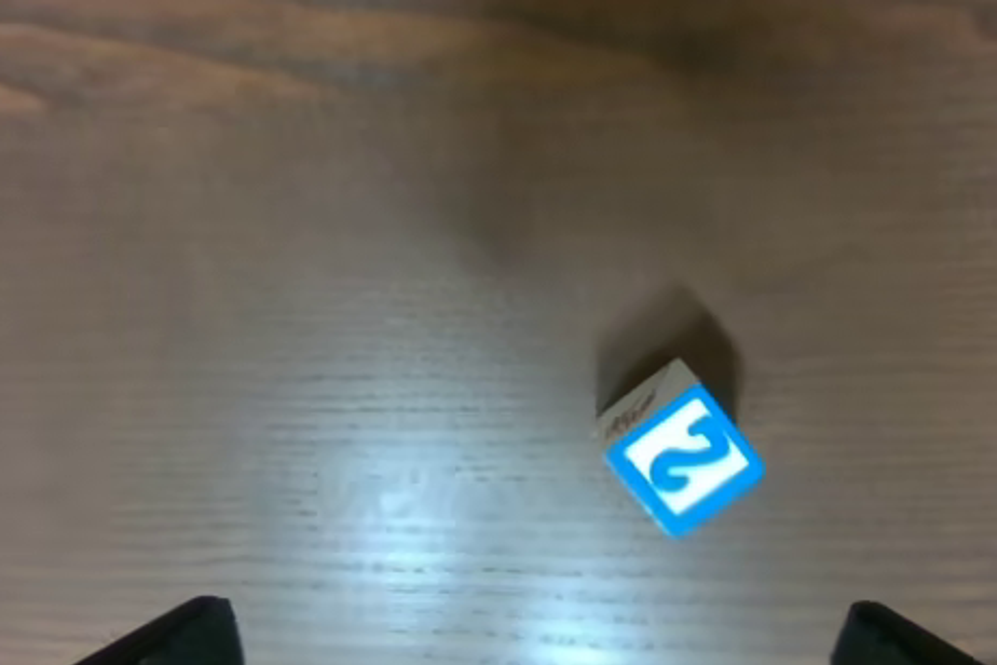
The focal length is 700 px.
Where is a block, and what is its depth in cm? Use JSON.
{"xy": [685, 463], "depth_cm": 17.1}
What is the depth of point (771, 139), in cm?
18.2
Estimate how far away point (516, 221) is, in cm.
18.9
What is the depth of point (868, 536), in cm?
20.8
